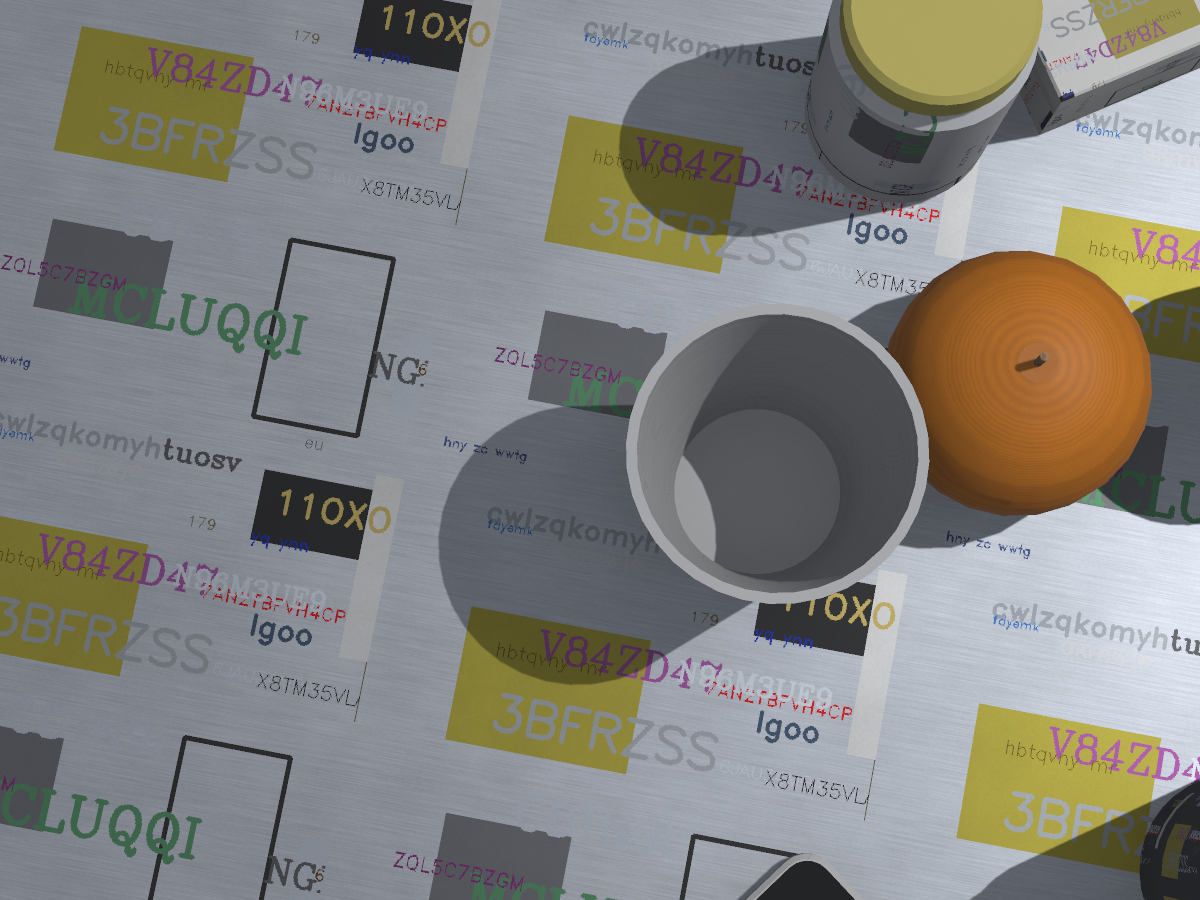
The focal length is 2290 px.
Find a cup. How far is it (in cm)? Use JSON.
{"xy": [777, 453], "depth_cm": 72.5}
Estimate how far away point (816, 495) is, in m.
0.723
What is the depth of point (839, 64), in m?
0.651
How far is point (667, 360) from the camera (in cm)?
63.4
